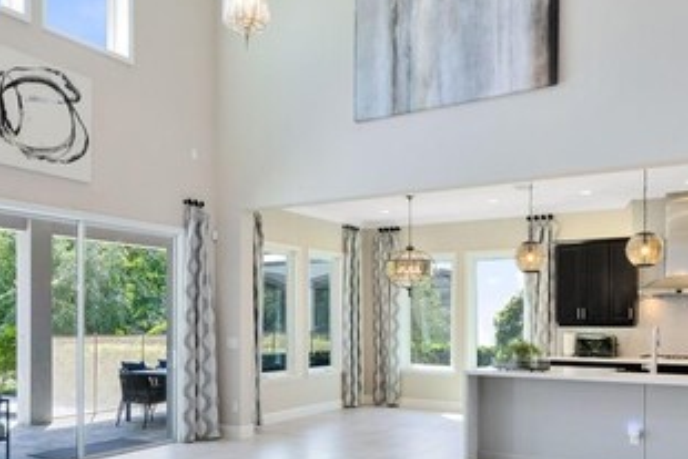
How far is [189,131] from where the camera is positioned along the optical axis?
26.4 feet

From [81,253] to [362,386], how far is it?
5.56m

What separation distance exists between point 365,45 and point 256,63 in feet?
5.23

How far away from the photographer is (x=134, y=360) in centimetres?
722

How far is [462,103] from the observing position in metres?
6.44

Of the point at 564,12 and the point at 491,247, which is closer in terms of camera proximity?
the point at 564,12

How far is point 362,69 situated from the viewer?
718 cm

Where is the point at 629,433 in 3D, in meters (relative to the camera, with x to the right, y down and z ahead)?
(2.58, 1.85, 5.50)

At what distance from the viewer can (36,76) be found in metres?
6.40

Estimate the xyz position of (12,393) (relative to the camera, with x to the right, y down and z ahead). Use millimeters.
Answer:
(-3246, 1625, 6107)

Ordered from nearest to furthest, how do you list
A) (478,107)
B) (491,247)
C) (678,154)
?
(678,154), (478,107), (491,247)

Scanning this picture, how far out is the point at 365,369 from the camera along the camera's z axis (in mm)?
10769

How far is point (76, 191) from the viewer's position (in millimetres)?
6647

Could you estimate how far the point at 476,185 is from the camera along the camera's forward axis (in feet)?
20.8

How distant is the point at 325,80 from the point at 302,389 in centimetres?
469

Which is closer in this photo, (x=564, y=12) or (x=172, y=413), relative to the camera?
(x=564, y=12)

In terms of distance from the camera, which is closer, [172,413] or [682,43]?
[682,43]

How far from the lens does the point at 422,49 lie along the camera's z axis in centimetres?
676

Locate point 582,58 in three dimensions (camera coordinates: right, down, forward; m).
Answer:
(2.11, -1.47, 5.87)

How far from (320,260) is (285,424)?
2.91 meters

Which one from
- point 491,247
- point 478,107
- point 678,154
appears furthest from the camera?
point 491,247

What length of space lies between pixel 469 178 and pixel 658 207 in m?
3.84

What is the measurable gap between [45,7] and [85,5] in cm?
60
